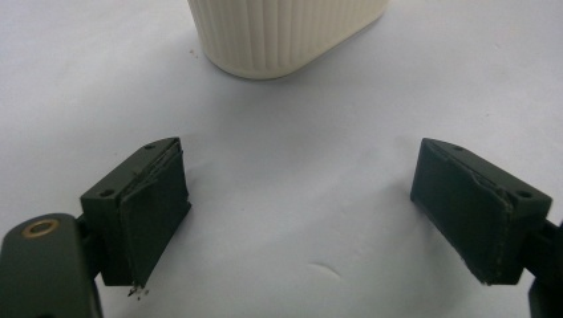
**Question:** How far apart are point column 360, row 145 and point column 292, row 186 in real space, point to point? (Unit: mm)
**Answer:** around 31 mm

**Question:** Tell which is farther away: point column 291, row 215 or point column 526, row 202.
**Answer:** point column 291, row 215

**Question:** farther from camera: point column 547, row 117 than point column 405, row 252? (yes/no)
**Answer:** yes

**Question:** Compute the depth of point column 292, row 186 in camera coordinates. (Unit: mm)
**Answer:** around 104 mm

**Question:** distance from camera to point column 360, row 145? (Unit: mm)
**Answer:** around 112 mm

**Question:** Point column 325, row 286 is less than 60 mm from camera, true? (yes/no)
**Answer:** no

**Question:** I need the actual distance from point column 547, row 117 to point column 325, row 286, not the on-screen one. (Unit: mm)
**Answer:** around 115 mm

